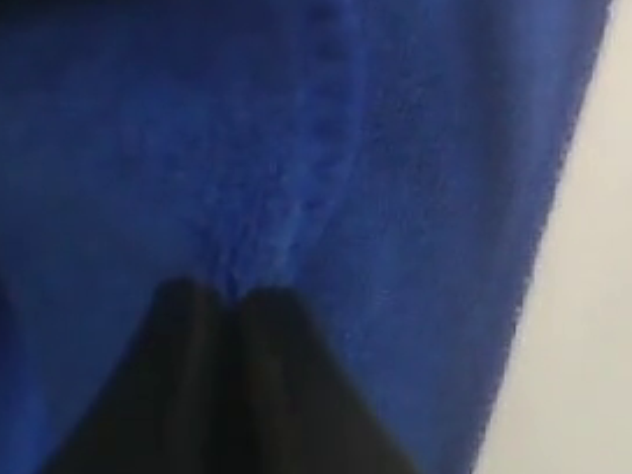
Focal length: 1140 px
> Say which is nearer to the lens: pixel [147, 412] or pixel [407, 356].
Pixel [147, 412], I think.
> How much distance separates the camera from pixel [442, 200] (mm)?
196 mm, roughly.
> distance camera pixel [482, 345]
(Unit: mm)
Depth: 198 mm.
> How far back from the lens is pixel [242, 396] (mm)?
Pixel [242, 396] sits about 101 mm away.
> Pixel [407, 356] and pixel [561, 145]: distance (mm)?
They're about 44 mm apart.
> dist pixel [442, 200] to pixel [147, 412] (mm)?
That's roughly 112 mm.
> What's the distance from my viewpoint to pixel [561, 145] (mm)?
Roughly 199 mm.
